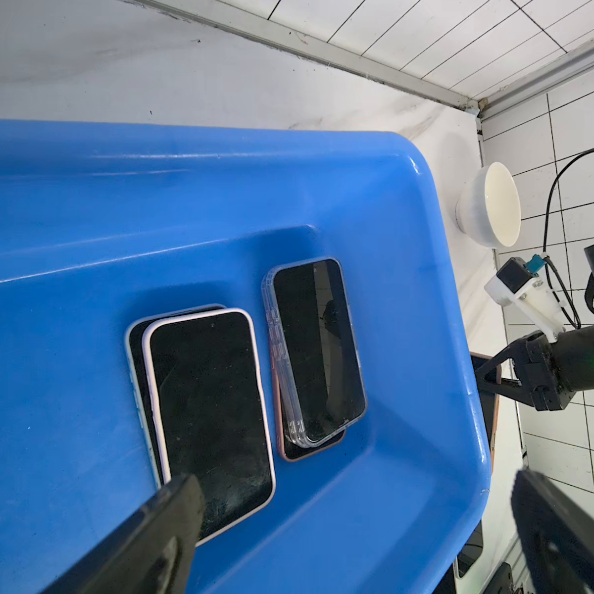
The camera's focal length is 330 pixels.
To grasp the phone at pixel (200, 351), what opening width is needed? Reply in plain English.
The phone at pixel (200, 351) has a width of 7.6 centimeters.
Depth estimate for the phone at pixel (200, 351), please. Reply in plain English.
The camera sees the phone at pixel (200, 351) at a depth of 23.3 centimeters.
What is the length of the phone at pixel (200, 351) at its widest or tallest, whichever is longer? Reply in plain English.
The overall length of the phone at pixel (200, 351) works out to 14.8 centimeters.
